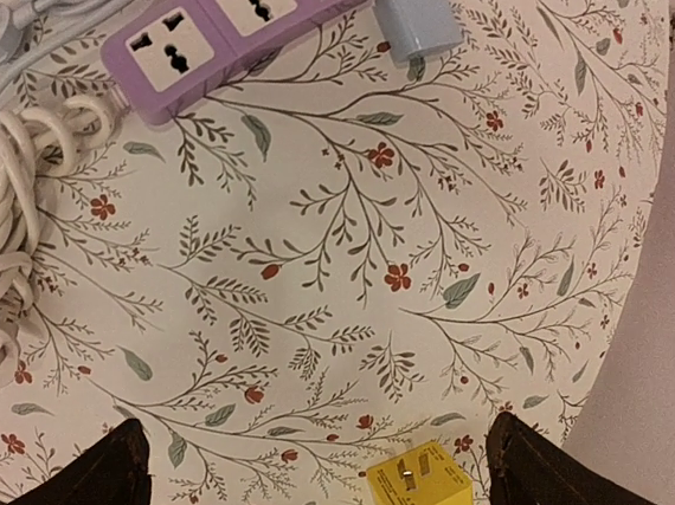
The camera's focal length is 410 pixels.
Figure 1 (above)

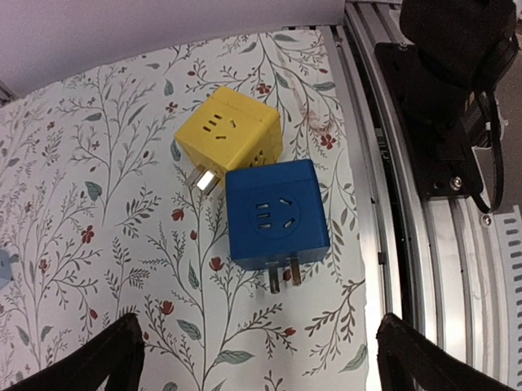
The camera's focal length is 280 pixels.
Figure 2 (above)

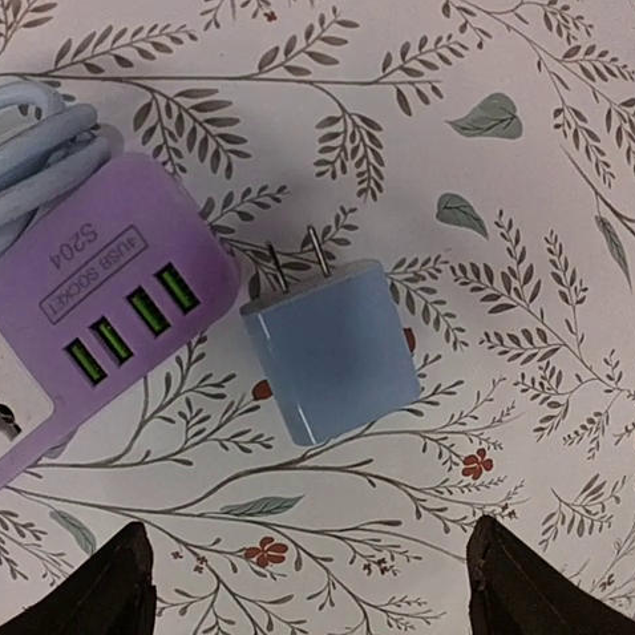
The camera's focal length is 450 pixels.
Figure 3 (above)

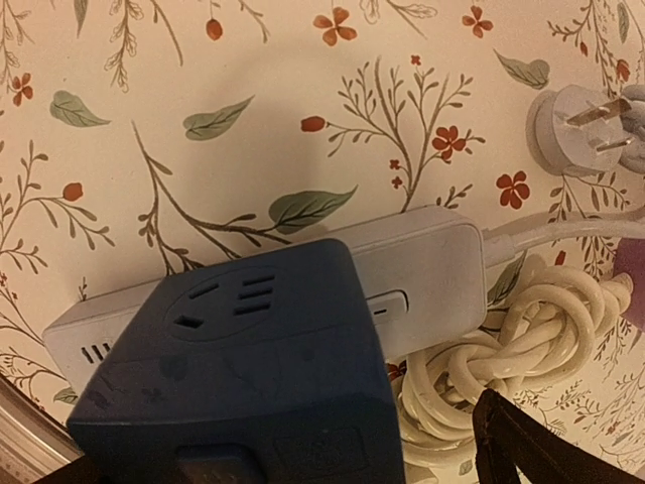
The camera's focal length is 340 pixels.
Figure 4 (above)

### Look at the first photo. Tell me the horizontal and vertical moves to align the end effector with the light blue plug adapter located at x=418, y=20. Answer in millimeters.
right 60 mm / up 114 mm

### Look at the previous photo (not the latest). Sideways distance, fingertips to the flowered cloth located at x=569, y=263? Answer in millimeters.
right 106 mm

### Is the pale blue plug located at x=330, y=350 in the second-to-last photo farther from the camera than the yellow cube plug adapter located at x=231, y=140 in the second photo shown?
no

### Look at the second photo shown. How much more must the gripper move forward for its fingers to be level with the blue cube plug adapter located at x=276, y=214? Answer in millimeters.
roughly 81 mm

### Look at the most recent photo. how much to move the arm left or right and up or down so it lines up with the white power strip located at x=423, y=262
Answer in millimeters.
right 30 mm / up 38 mm

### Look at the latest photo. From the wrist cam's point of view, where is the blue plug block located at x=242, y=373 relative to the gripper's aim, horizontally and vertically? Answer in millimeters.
left 15 mm / up 44 mm

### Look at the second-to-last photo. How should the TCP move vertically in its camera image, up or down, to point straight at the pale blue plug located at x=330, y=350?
up

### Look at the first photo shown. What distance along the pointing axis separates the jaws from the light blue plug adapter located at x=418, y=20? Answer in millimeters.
roughly 173 mm

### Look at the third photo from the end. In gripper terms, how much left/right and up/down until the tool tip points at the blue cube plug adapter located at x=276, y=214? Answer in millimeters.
right 10 mm / up 6 mm

